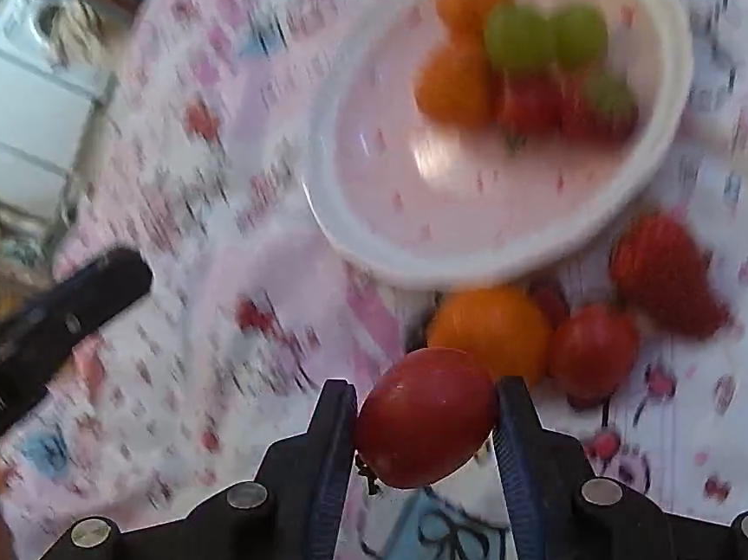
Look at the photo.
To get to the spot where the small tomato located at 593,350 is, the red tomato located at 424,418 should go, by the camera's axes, 5.4 cm to the right, 0.5 cm up and 5.3 cm forward.
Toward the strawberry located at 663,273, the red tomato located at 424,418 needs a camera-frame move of 7.5 cm to the right, 2.9 cm up and 4.7 cm forward.
